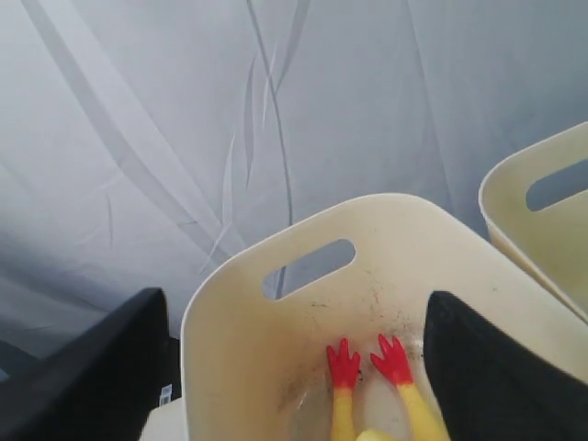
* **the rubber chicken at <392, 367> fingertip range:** 26.5 centimetres
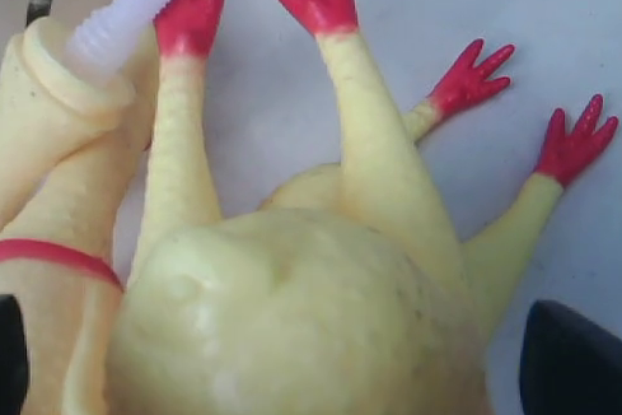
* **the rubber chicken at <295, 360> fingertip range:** 2.0 centimetres
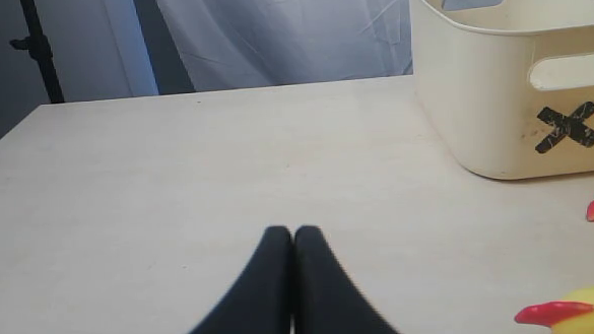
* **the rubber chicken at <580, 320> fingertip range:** 22.0 centimetres
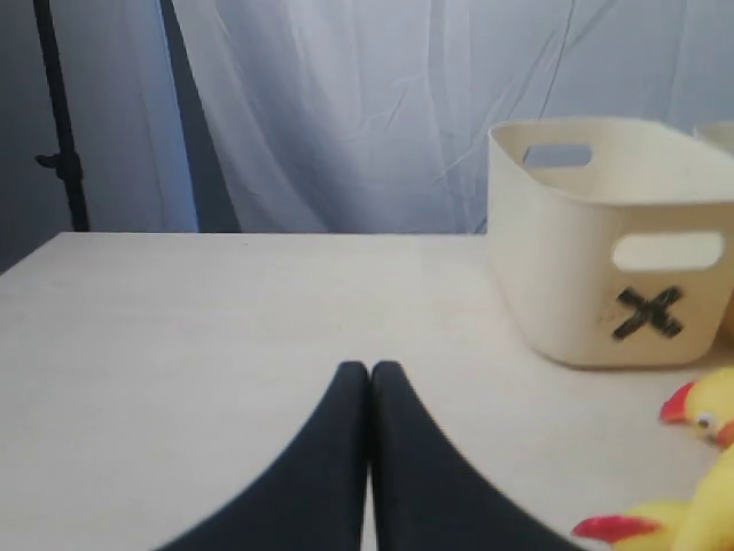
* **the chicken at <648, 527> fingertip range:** 22.4 centimetres
